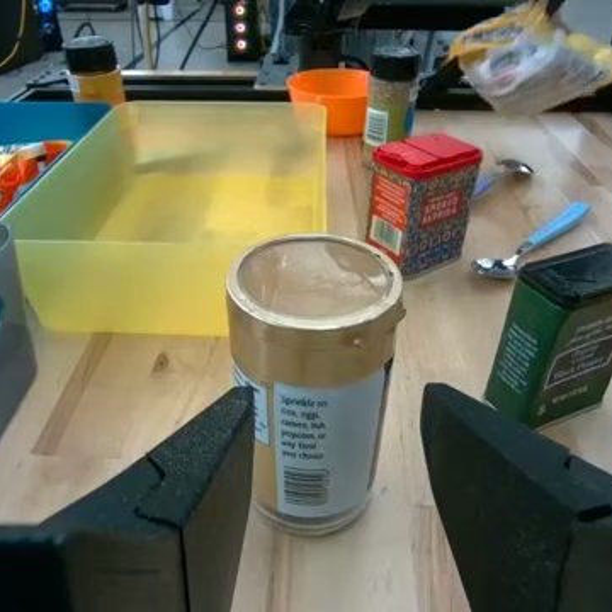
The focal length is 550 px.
the tan-lidded jar located at column 315, row 308 sideways distance from gripper = Left: 0.2 cm
fingertip-to-red paprika tin located at column 425, row 164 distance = 26.5 cm
lateral correction for the green tin located at column 580, row 296 = Right
tool tip to the green tin located at column 580, row 296 along axis = 11.8 cm
gripper advance to level with the tan-lidded jar located at column 315, row 308 = 6.6 cm
